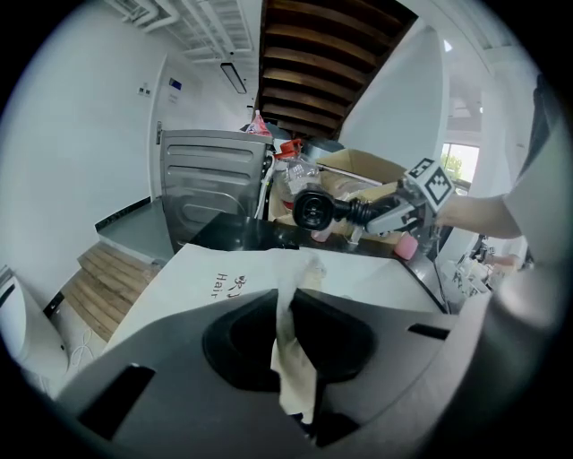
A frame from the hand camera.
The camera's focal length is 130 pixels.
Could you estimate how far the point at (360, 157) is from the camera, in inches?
about 27.8 in

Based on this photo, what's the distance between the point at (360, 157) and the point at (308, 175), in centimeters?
about 37.8 cm

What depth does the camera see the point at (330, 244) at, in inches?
about 17.5 in

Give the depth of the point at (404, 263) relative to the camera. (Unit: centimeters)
about 40.7 cm

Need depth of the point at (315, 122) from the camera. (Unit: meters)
about 1.715 m

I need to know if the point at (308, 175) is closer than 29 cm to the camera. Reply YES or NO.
NO

